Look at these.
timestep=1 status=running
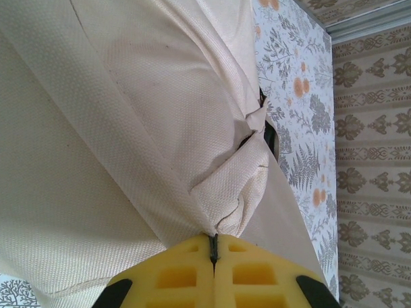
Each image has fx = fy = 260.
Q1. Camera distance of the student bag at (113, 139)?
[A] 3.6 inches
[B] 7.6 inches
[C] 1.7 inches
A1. [A] 3.6 inches

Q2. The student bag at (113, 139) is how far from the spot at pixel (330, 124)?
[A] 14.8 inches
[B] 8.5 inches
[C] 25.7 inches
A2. [C] 25.7 inches

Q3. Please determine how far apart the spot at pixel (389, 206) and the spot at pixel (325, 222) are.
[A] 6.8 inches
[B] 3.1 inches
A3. [A] 6.8 inches

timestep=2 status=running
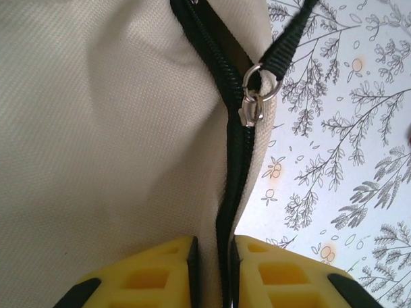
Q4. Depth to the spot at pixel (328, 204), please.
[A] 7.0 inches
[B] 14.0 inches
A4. [A] 7.0 inches

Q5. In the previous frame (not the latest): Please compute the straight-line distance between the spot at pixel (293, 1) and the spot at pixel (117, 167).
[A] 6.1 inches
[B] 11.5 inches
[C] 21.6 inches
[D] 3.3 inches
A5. [C] 21.6 inches

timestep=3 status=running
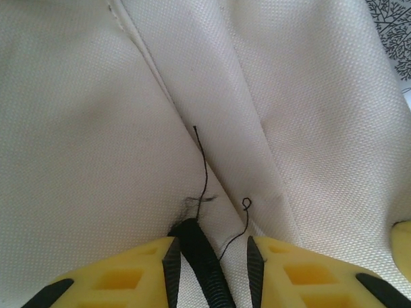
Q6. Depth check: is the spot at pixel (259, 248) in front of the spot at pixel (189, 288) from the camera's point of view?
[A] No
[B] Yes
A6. [B] Yes

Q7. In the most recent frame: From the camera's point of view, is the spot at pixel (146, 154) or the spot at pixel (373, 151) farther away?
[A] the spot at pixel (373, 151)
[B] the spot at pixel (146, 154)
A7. [B] the spot at pixel (146, 154)

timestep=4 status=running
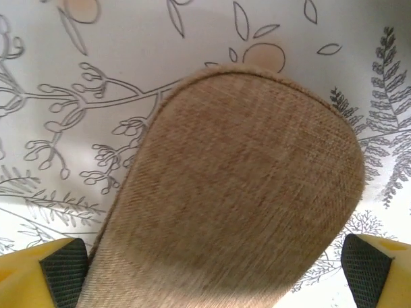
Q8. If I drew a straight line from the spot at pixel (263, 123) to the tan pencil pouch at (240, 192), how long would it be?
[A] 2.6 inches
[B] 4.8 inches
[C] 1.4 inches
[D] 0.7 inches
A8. [D] 0.7 inches

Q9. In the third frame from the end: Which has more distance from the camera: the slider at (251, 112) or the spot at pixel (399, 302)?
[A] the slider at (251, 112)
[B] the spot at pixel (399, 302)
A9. [B] the spot at pixel (399, 302)

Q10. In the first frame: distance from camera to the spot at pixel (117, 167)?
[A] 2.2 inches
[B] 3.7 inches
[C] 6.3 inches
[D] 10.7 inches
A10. [B] 3.7 inches

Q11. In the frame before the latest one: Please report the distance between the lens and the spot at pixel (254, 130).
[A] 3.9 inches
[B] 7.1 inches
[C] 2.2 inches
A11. [A] 3.9 inches

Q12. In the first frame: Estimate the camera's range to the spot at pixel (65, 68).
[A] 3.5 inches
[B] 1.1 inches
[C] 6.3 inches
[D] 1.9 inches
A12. [A] 3.5 inches

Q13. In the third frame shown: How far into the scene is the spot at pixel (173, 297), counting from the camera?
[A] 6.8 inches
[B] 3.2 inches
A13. [B] 3.2 inches

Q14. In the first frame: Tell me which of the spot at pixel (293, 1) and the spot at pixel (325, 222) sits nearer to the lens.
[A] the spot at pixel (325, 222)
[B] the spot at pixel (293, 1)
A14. [B] the spot at pixel (293, 1)

